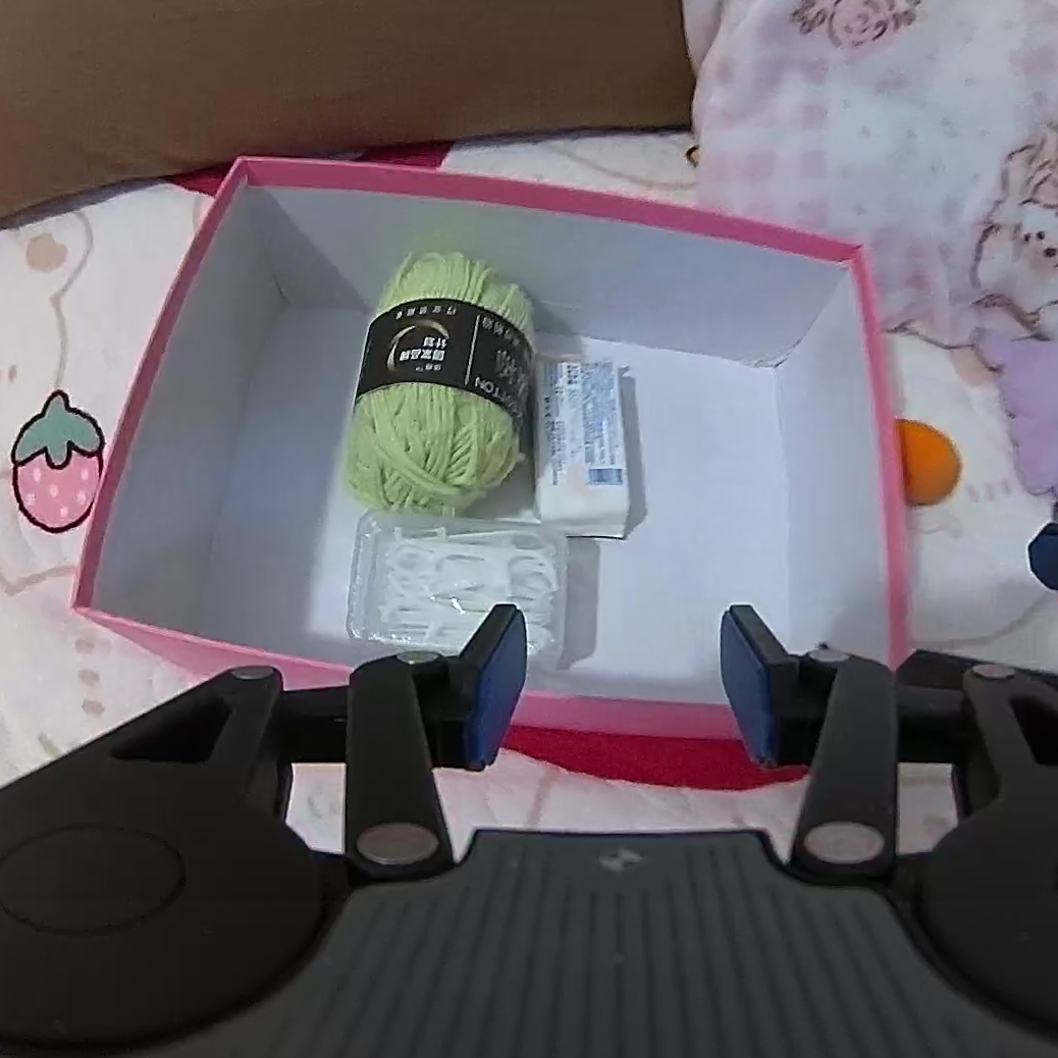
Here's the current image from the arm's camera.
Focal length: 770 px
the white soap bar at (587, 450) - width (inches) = 1.6
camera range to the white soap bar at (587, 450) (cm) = 35.4
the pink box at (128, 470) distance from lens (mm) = 237
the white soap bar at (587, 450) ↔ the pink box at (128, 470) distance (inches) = 7.9
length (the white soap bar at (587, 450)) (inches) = 3.4
